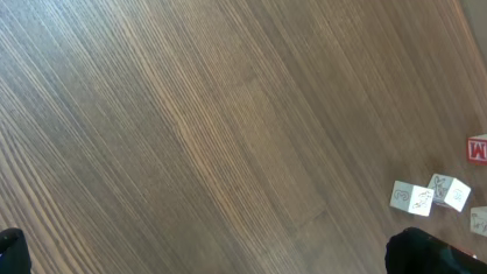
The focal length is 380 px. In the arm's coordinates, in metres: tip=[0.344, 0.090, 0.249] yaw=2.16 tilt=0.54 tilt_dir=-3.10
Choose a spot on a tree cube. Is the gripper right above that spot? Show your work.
Tree cube: at (413, 197)
Where the gripper would land: (129, 150)
Gap right in the picture ≈ 0.299 m
Gap up in the picture ≈ -0.054 m
Picture right, in the arm's axes = (cos(yaw), sin(yaw)) = (cos(2.16), sin(2.16)) = (-0.556, 0.831)
Picture up, in the arm's axes = (-sin(yaw), cos(yaw)) = (-0.831, -0.556)
Move = gap right × picture right + gap up × picture up = 0.299 × (-0.556, 0.831) + (-0.054) × (-0.831, -0.556) = (-0.121, 0.278) m
Goal = tip + move = (0.344, 0.090) + (-0.121, 0.278) = (0.223, 0.368) m
Length of the move = √((-0.121)² + 0.278²) = 0.303 m
Lined up (within 0.02 m)? 0.303 ≥ 0.02, so no
